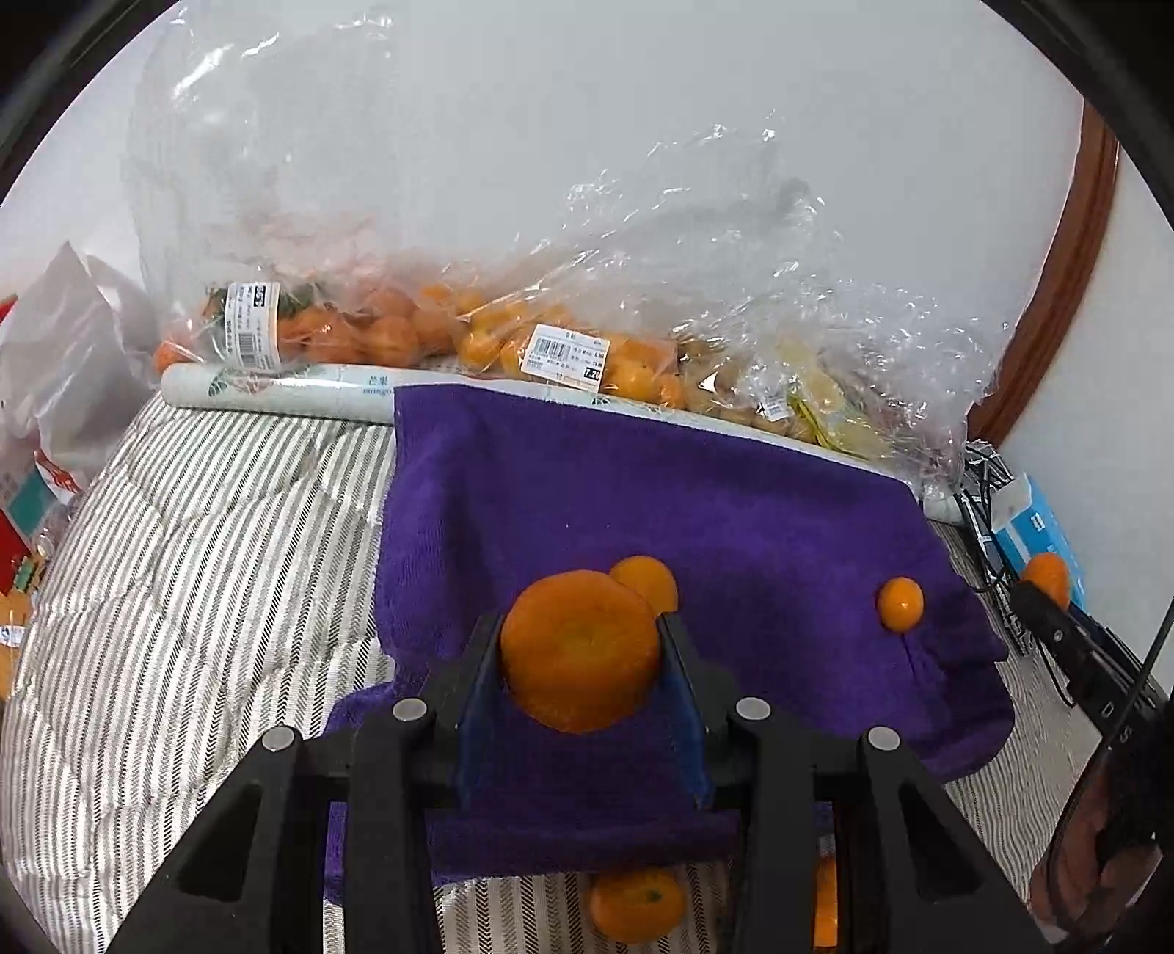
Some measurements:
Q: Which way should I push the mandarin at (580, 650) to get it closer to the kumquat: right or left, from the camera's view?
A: right
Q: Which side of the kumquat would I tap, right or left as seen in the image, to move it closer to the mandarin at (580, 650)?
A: right
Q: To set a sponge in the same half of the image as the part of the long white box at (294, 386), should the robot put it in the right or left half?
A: left
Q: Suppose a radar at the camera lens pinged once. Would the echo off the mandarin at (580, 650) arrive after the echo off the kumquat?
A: no
